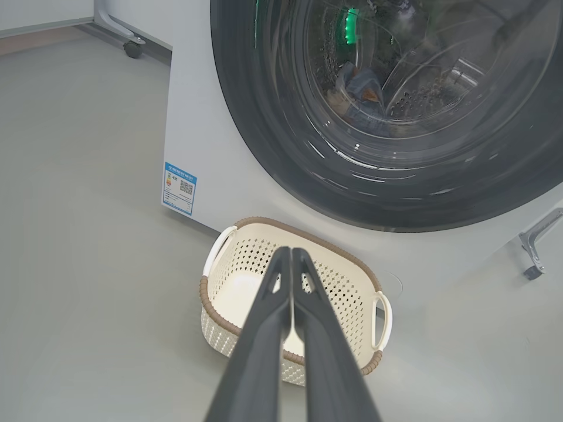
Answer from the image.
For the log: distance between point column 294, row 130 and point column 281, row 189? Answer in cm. Estimated: 10.3 centimetres.
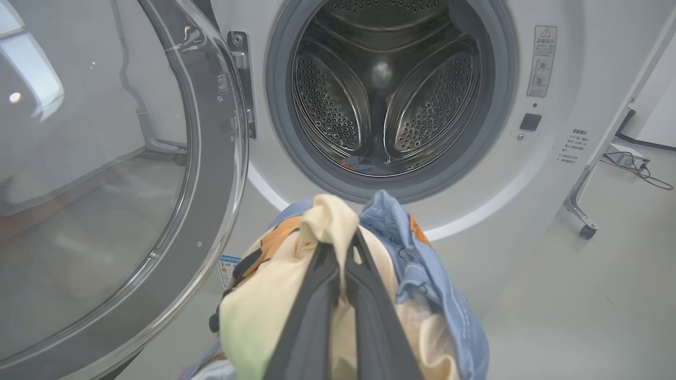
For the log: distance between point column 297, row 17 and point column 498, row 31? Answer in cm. Estimated: 22.0 centimetres.
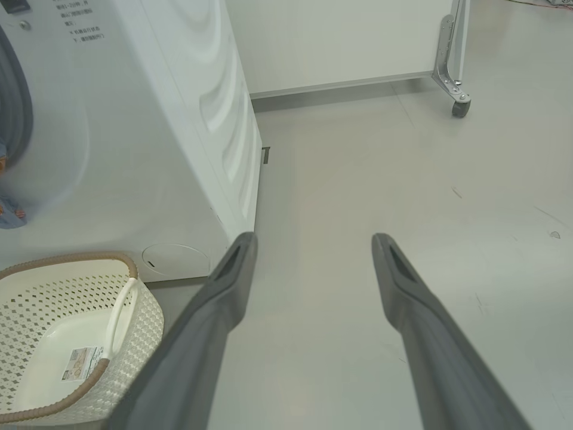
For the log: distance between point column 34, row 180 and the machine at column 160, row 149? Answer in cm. Estimated: 18.8 centimetres.
